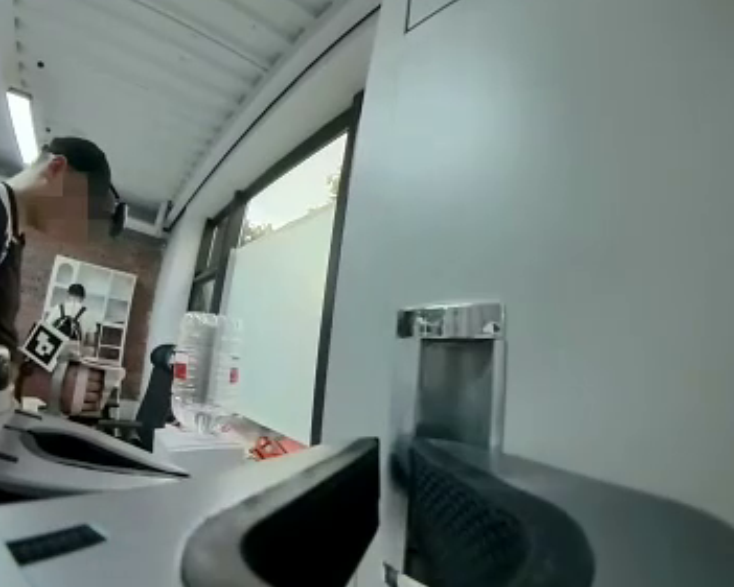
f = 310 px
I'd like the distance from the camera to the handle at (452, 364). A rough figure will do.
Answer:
~4 inches
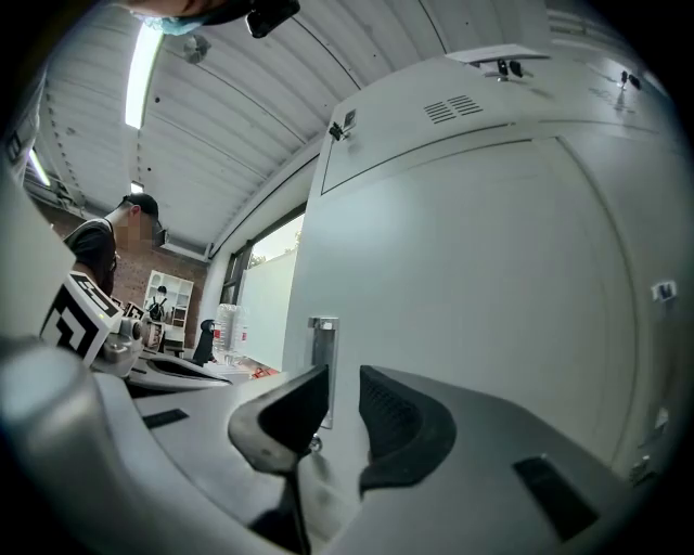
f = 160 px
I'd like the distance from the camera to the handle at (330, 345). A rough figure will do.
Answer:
~6 inches
